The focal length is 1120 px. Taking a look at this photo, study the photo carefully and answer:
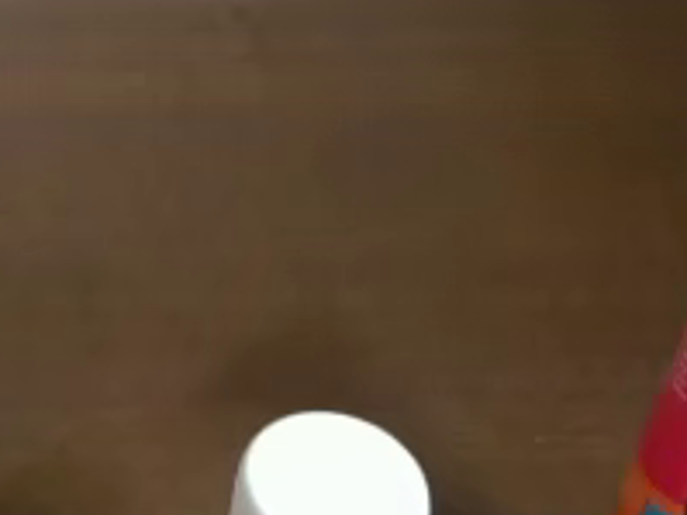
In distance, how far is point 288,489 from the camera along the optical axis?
0.582 feet

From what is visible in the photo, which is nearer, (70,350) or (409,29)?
(70,350)

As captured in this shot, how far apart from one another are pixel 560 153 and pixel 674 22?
6.58 inches

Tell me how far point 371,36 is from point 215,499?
0.310 meters

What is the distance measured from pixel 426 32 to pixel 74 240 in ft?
0.819

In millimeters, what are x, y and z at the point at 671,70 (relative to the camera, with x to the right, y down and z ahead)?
(151, -90, 579)

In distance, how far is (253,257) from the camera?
0.410 metres

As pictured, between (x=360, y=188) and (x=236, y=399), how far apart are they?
0.433 ft

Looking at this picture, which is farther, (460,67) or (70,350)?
(460,67)

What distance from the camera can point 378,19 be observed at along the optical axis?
1.933 feet

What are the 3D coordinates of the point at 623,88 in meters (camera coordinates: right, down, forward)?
(0.124, -0.079, 0.555)

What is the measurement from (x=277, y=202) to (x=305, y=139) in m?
0.049

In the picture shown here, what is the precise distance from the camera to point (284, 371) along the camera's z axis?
36.6 cm

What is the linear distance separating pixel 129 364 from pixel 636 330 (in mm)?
171

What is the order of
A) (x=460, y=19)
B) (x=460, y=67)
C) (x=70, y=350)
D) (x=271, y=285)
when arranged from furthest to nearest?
(x=460, y=19)
(x=460, y=67)
(x=271, y=285)
(x=70, y=350)

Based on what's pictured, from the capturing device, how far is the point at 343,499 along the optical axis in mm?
179

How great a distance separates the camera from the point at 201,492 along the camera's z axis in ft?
1.048

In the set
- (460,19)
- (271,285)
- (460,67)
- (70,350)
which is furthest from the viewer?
(460,19)

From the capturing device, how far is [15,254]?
0.390 m

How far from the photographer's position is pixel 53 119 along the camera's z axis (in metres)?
0.468

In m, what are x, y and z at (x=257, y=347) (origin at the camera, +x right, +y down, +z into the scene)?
(-0.029, 0.029, 0.373)

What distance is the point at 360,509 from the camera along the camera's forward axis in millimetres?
178
